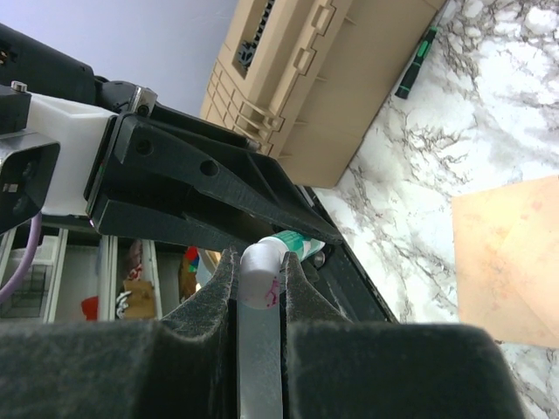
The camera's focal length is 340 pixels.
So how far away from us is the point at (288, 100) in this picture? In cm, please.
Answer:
43.7 centimeters
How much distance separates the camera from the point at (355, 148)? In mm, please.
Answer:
569 millimeters
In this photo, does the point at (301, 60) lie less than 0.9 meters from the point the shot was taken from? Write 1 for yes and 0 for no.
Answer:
1
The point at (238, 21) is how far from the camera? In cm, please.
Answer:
52.0 centimeters
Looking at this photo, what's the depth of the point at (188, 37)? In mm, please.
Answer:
652 millimeters
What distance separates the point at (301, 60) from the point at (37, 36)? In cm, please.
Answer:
47.6 centimeters
